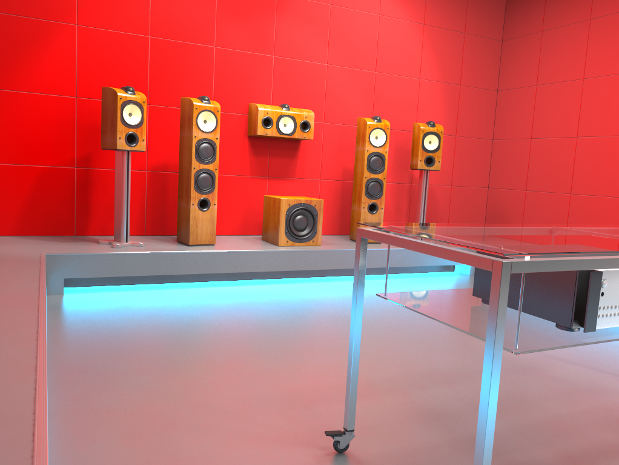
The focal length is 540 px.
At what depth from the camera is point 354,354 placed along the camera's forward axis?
1558 millimetres

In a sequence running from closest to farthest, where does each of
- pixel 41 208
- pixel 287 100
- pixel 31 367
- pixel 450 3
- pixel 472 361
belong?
pixel 31 367 → pixel 472 361 → pixel 41 208 → pixel 287 100 → pixel 450 3

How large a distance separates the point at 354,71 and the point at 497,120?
1749 mm

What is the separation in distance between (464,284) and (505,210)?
1.56 meters

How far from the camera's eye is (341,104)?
15.7 feet

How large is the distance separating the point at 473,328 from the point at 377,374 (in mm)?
1036

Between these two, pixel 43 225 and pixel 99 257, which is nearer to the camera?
pixel 99 257

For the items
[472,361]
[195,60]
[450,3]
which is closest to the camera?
[472,361]

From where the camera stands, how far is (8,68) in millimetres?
3640

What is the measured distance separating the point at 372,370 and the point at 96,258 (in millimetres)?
1917

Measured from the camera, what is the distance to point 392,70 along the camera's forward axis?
16.3 ft

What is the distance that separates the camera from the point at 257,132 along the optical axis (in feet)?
13.9

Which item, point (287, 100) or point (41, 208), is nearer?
point (41, 208)

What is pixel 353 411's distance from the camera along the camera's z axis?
1584mm

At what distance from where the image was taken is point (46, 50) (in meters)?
3.72

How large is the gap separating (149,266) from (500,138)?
3829mm

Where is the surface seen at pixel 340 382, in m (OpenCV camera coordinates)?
(0.12, 0.60, 2.13)

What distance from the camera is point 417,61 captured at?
508cm

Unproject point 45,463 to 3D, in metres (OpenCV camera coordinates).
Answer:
(-0.50, 0.44, 1.02)

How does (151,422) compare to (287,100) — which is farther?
(287,100)

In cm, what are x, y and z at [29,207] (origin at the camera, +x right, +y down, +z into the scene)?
(-198, -18, 380)

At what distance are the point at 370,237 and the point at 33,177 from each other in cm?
316

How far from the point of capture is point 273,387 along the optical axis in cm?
206
